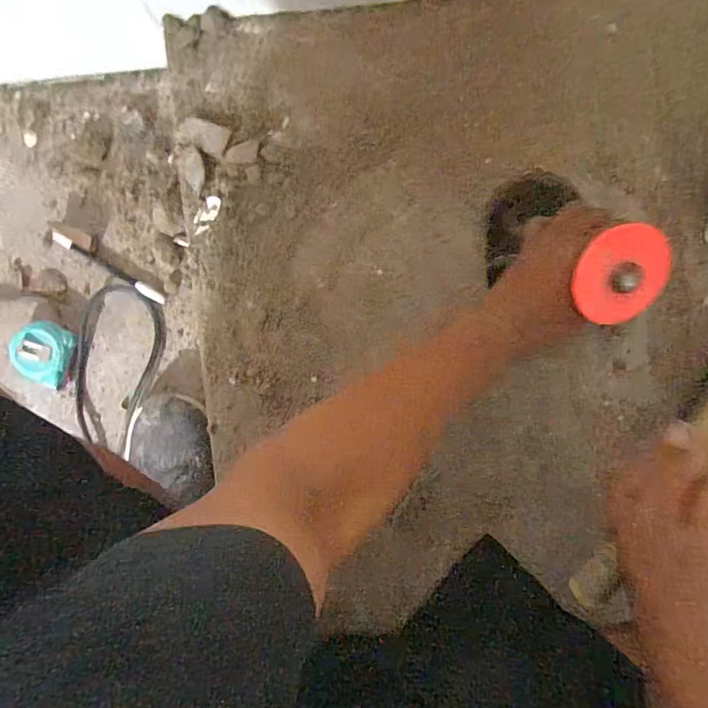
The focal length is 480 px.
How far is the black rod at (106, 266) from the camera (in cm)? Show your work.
Opposite edges: (50, 233), (166, 302)
True span ≈ 15.7 cm
Apparent span = √((166 − 50)² + (302 − 233)²) = 135 px
Depth = focal length × true span ÷ apparent span = 480 × 15.7 ÷ 135 = 55.8 cm
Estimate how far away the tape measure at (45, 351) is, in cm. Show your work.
Opposite edges: (49, 321), (49, 388)
True span ≈ 7.8 cm
Apparent span = 388 − 321 = 67 px
Depth = focal length × true span ÷ apparent span = 480 × 7.8 ÷ 67 = 55.9 cm
